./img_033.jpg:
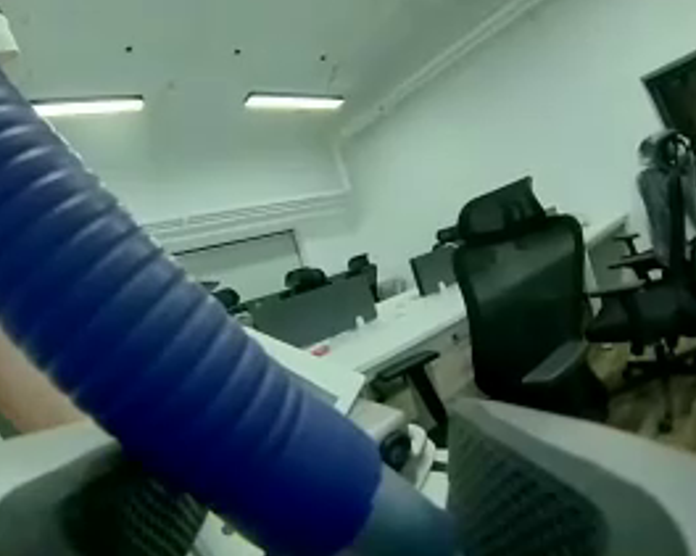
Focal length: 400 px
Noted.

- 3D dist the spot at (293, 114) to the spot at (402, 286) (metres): 2.82
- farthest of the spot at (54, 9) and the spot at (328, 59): spot at (328, 59)
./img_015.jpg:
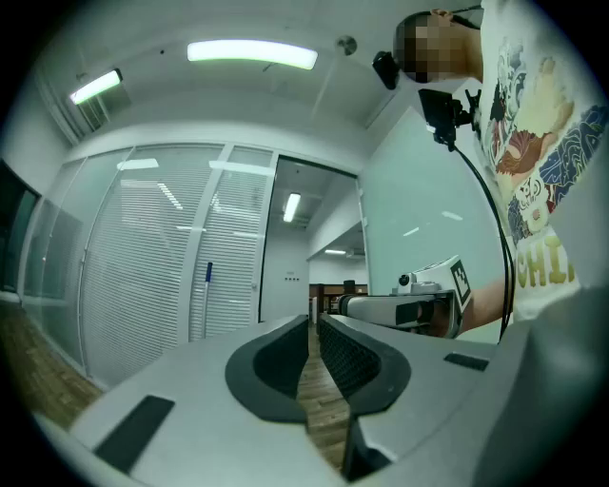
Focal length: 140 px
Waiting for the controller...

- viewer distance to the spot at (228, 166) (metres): 1.08
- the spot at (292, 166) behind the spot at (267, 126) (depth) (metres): 1.76
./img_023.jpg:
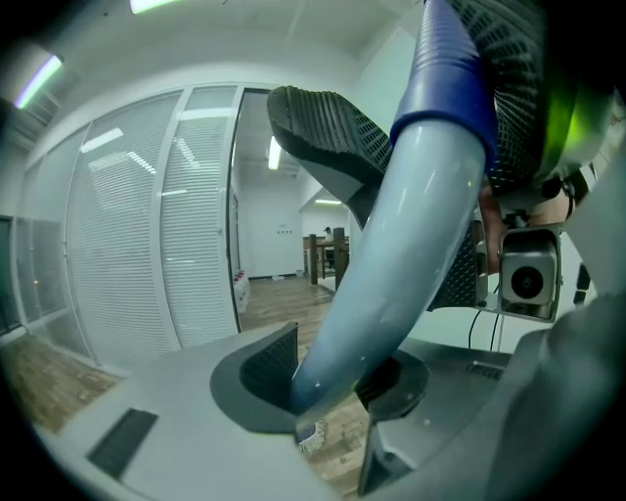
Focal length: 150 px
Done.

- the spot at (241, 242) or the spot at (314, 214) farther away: spot at (314, 214)
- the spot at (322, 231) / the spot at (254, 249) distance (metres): 2.31
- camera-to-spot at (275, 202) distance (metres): 4.60
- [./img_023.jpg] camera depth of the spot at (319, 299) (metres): 2.82
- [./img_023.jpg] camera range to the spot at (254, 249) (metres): 4.39
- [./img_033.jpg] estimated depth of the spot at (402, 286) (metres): 5.30
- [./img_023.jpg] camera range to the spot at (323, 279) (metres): 4.33
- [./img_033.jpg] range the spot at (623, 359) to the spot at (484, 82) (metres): 3.03
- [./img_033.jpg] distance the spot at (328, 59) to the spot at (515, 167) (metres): 2.48
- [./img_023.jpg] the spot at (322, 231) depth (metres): 5.05
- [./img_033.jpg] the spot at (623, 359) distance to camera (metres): 2.27
